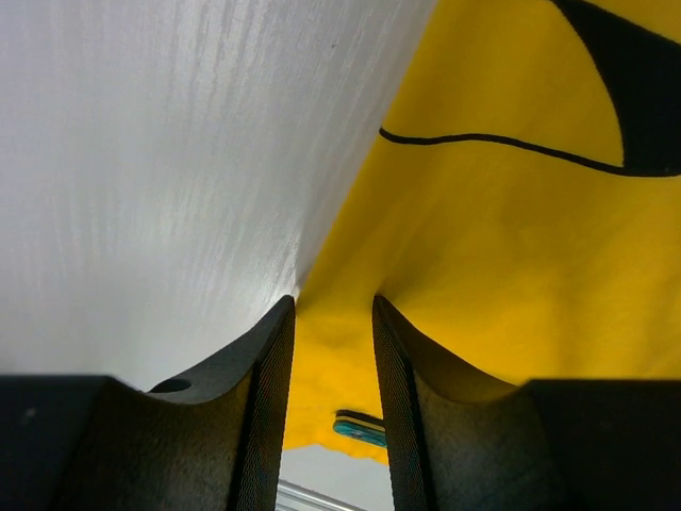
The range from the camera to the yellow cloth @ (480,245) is 12 centimeters.
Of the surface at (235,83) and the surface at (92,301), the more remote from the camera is the surface at (92,301).
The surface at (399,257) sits 13 centimeters from the camera.
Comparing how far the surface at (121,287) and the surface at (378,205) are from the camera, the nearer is the surface at (378,205).
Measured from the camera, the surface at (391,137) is 10 centimeters away.
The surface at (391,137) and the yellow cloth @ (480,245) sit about 4 centimeters from each other.
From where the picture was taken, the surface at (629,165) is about 9 centimeters away.
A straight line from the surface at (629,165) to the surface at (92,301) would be 20 centimeters long.
